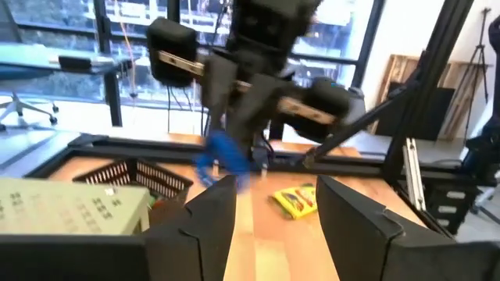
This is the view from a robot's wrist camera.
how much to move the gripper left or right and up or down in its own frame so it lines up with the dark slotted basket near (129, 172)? 24.2 centimeters to the left, 15.7 centimeters down
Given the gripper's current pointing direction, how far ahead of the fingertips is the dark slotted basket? 32.8 centimeters
